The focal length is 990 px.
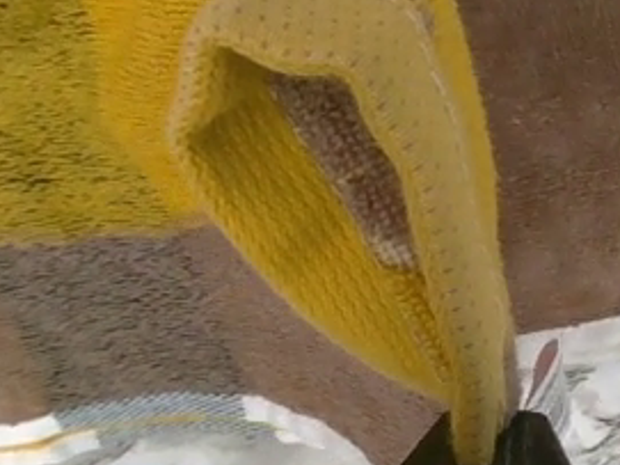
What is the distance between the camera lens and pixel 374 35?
0.381 ft

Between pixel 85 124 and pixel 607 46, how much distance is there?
0.102m

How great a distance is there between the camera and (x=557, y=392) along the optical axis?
234 millimetres

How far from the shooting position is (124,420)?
0.250 metres

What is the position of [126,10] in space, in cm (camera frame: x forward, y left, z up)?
(18.9, 3.1, 3.9)

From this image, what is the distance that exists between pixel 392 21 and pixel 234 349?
0.131 m

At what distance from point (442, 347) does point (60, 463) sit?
0.545 feet

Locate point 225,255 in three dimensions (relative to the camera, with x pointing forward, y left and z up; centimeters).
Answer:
(21.8, 1.7, -0.5)

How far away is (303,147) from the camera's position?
139 millimetres

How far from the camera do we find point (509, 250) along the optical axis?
0.209m

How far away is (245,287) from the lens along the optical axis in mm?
221

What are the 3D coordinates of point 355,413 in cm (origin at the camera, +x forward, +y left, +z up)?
(23.7, -1.1, -4.3)

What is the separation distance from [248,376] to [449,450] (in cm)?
12.1

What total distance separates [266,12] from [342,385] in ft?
0.414

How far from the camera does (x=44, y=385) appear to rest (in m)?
0.244

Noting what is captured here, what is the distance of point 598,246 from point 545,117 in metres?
0.031

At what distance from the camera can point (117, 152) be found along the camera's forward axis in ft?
0.688

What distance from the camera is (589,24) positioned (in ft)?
0.601
